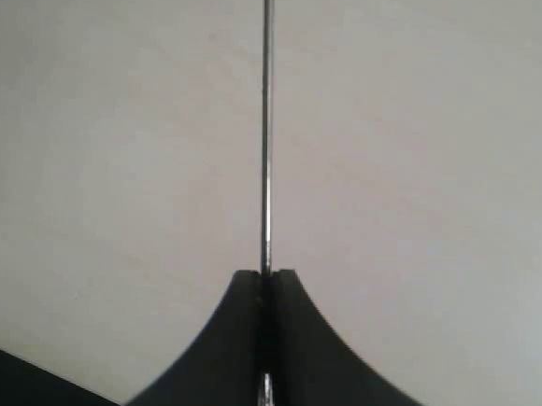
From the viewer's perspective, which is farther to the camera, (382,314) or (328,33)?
(382,314)

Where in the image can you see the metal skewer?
(265, 112)

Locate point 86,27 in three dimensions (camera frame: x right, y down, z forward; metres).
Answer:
(-0.096, -0.091, 0.234)

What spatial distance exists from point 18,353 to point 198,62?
19.0cm

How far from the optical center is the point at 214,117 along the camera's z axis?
23.8cm

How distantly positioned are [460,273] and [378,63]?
11.6cm

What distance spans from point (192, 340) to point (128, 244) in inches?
2.48

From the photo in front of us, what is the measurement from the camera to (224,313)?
9.4 cm

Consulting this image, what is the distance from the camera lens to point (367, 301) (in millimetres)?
250

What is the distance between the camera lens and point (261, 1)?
22.9 cm

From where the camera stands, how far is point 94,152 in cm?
24.4

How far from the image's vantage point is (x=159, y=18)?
23.2 centimetres

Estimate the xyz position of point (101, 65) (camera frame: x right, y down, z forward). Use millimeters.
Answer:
(-89, -72, 237)

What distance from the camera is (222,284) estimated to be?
0.25 m

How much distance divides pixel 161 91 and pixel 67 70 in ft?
0.17

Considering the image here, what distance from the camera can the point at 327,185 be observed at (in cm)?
24.1

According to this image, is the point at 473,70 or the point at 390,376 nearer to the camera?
the point at 473,70
